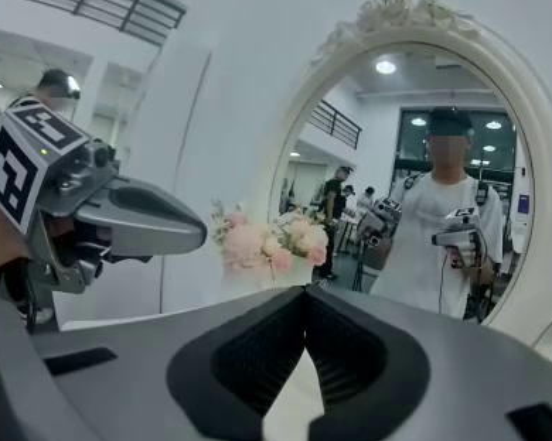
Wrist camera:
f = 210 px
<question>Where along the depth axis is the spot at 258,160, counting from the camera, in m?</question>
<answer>~0.468m</answer>
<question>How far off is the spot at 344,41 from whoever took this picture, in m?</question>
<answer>~0.287m</answer>
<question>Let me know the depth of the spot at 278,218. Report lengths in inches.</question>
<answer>~17.9in</answer>
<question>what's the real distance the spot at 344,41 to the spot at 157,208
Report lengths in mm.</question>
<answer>~398mm</answer>
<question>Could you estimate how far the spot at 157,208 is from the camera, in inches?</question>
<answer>~8.3in</answer>
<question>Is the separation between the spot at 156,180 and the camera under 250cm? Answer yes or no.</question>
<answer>yes</answer>
